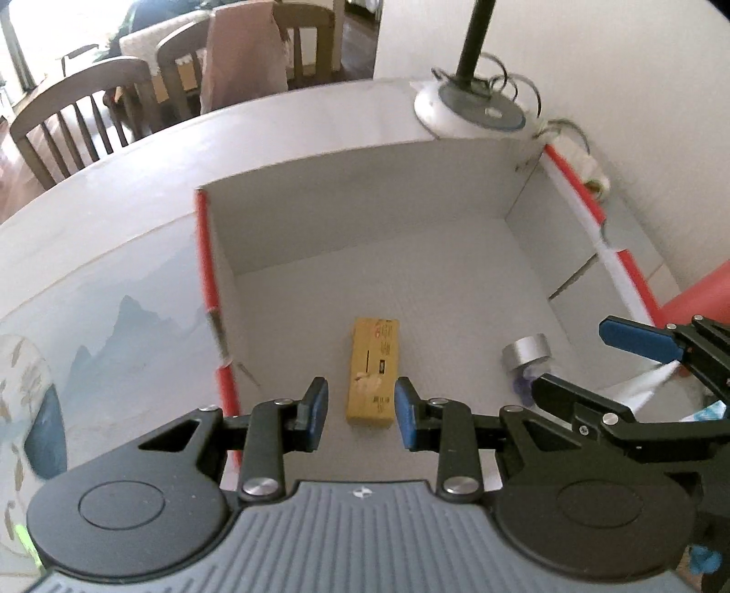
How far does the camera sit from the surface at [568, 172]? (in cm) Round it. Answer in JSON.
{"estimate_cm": 23}
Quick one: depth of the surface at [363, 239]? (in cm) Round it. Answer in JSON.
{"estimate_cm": 29}
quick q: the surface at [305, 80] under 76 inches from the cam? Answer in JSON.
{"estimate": true}
